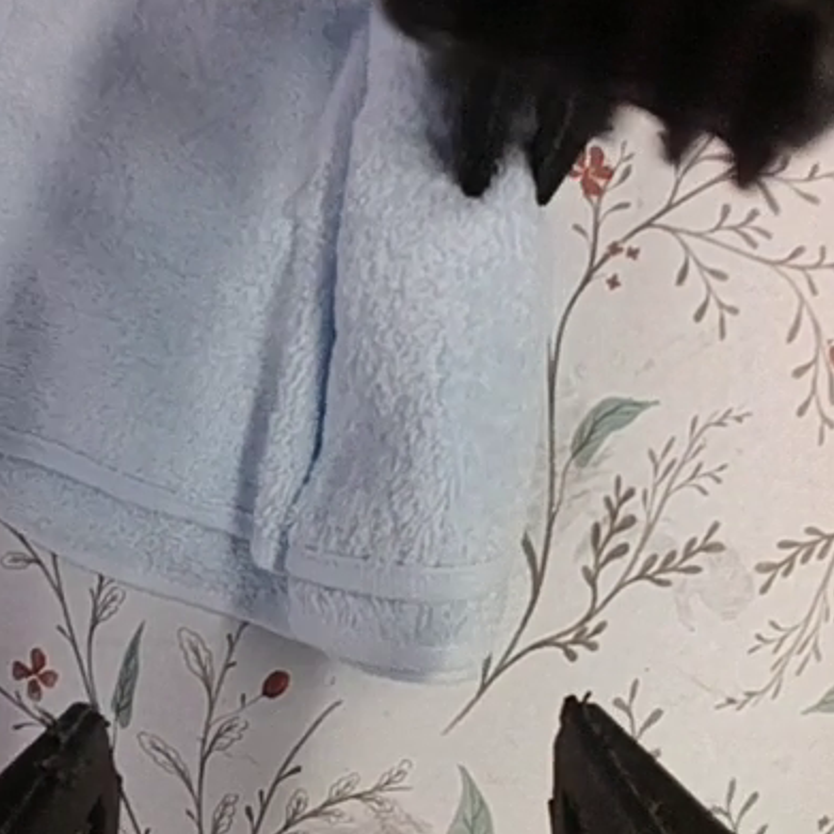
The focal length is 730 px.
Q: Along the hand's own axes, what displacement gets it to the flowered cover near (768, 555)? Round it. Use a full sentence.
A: Shift 4 inches to the right, 1 inch down and 3 inches forward.
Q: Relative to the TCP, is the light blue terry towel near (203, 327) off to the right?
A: no
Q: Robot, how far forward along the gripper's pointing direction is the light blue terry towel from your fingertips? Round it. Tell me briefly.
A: I'd say 4 inches.
